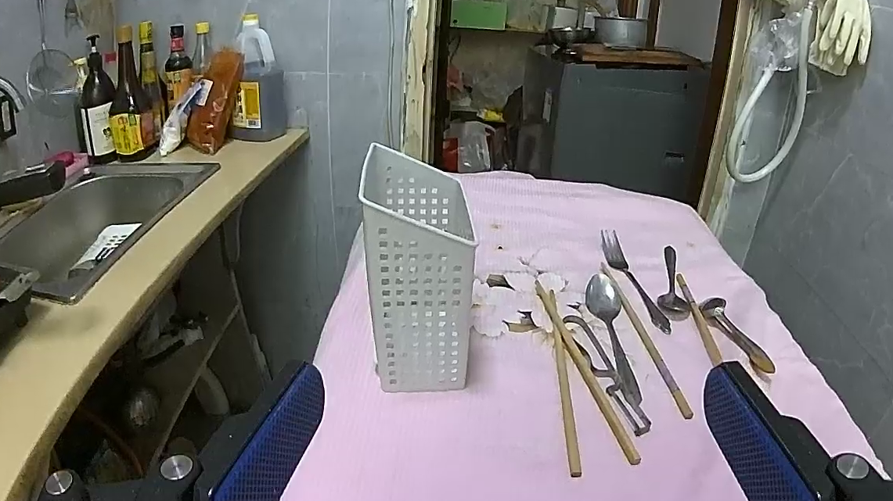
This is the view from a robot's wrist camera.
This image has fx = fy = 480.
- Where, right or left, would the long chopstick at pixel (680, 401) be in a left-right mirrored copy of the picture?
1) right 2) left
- 2
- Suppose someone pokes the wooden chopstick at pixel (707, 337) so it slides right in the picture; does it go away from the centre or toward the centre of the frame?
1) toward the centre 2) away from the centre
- 2
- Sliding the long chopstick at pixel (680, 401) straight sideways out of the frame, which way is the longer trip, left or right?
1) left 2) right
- 1
